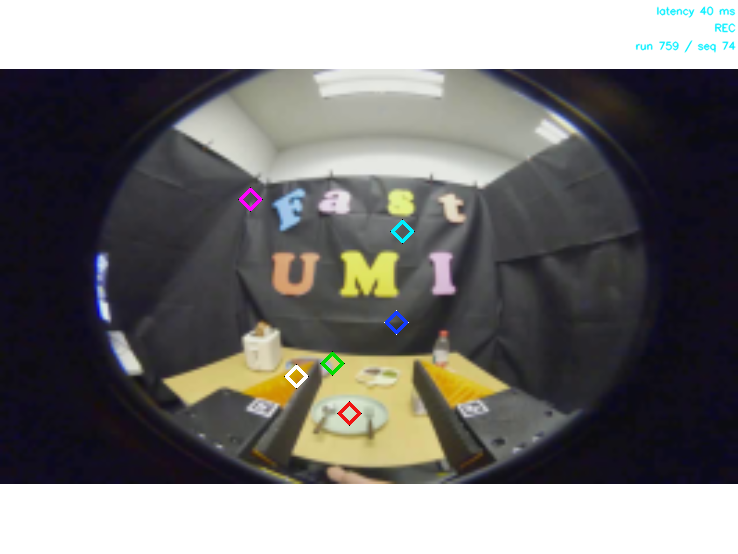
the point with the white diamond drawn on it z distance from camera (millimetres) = 104
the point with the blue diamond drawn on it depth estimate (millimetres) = 1079
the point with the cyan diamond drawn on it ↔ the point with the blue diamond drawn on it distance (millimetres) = 664
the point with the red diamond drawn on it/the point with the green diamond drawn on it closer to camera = point with the red diamond drawn on it
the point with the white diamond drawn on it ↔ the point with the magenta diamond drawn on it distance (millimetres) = 1520
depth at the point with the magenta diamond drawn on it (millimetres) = 1046
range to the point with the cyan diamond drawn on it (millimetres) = 1169
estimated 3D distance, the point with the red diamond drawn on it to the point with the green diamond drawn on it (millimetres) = 408
